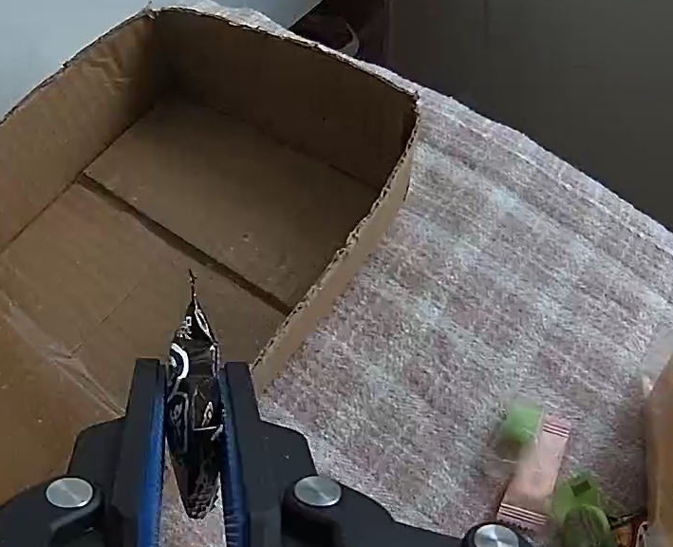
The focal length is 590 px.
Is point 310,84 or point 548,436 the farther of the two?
point 310,84

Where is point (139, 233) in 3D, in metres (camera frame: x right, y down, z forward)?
(-0.096, -0.020, 0.273)

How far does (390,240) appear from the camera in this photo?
10.96 inches

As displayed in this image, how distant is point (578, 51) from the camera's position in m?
0.613

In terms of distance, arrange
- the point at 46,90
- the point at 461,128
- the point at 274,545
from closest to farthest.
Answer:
the point at 274,545
the point at 46,90
the point at 461,128

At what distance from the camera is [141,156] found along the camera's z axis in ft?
0.970

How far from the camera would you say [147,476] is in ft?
0.265

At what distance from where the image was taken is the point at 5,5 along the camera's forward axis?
28.0 centimetres

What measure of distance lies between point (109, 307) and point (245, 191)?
3.44 inches

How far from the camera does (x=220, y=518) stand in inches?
8.37

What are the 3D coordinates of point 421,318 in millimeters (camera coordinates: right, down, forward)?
(39, 20, 259)

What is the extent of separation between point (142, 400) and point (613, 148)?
2.365ft

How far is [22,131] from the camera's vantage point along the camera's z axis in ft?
0.811

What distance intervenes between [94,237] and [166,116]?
0.281 ft

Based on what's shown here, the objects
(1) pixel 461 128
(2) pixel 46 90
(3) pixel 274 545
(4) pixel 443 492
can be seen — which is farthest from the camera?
(1) pixel 461 128

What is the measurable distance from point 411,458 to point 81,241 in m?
0.187

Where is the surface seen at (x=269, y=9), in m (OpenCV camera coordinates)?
(-0.054, -0.248, 0.509)

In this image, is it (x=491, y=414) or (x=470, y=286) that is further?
(x=470, y=286)

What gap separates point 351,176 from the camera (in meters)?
0.290

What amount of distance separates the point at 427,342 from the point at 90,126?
8.01 inches

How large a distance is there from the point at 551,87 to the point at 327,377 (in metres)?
0.576

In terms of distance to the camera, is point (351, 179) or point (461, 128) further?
point (461, 128)

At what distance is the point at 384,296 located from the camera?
264 millimetres
